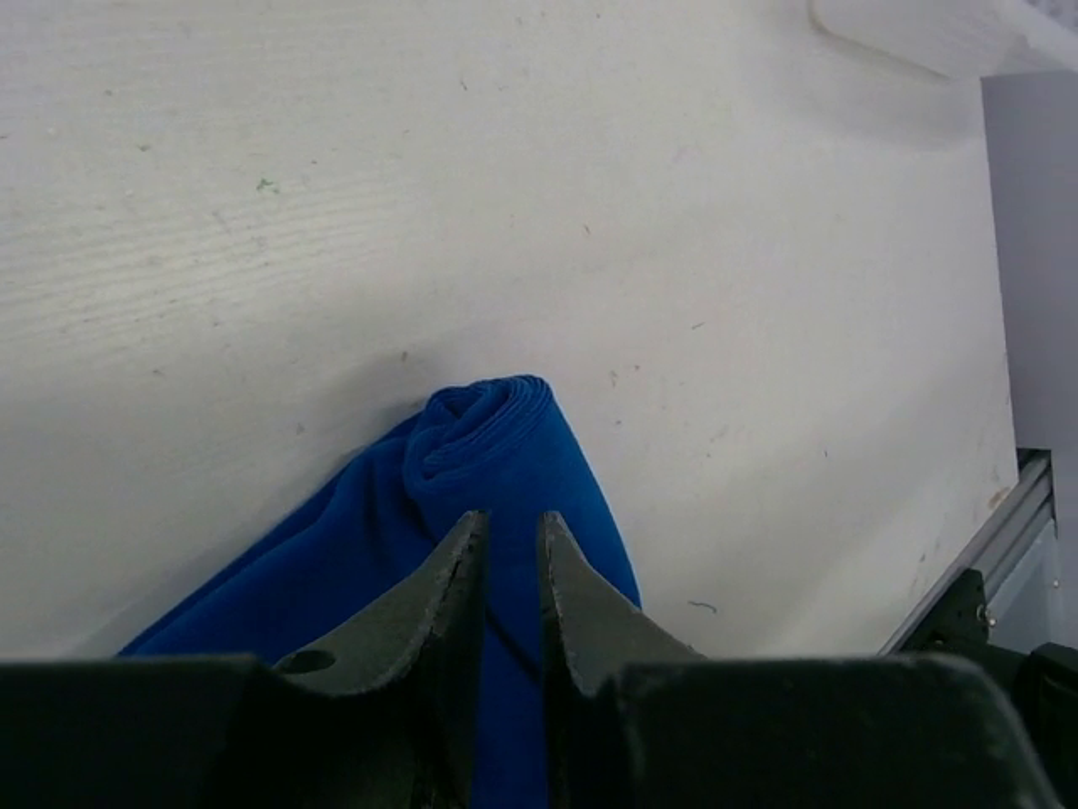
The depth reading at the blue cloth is 8.4in.
